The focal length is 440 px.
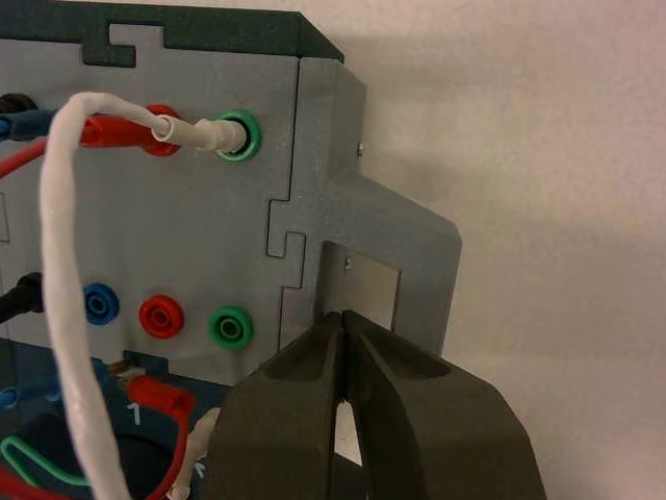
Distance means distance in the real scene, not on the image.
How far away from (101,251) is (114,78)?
5.1 cm

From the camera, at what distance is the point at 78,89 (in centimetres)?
12.0

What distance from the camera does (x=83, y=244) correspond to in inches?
5.29

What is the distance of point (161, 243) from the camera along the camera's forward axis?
13.0 cm

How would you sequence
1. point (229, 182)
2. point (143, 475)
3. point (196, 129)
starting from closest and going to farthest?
point (196, 129) < point (229, 182) < point (143, 475)

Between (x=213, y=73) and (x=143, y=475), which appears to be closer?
(x=213, y=73)

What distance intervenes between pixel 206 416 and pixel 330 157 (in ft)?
0.297

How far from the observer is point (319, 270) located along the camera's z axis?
125 millimetres

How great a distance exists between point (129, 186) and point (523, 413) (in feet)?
0.586

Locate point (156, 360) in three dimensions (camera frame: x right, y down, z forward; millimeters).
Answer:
(-58, 36, 142)

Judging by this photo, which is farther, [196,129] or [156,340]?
[156,340]

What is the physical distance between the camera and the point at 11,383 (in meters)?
0.158

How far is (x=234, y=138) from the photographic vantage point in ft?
0.365

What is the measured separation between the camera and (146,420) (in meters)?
0.150

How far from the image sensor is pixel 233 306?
131 millimetres

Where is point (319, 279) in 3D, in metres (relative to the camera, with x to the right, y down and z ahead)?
(-0.004, 0.008, 0.126)

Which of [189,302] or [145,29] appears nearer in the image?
[145,29]

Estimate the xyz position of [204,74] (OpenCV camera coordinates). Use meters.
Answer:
(-0.034, -0.046, 0.114)

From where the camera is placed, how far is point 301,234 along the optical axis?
0.399ft

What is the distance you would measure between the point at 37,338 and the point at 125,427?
0.044 metres

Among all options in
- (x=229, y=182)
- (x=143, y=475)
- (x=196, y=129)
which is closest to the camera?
(x=196, y=129)

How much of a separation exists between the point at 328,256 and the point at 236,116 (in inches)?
1.81

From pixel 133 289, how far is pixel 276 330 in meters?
0.047
